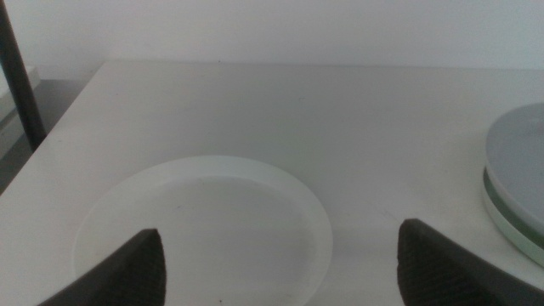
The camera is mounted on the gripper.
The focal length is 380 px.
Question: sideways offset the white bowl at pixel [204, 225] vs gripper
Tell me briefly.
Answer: Something like 61 mm to the left.

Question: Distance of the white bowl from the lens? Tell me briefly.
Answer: About 330 mm.

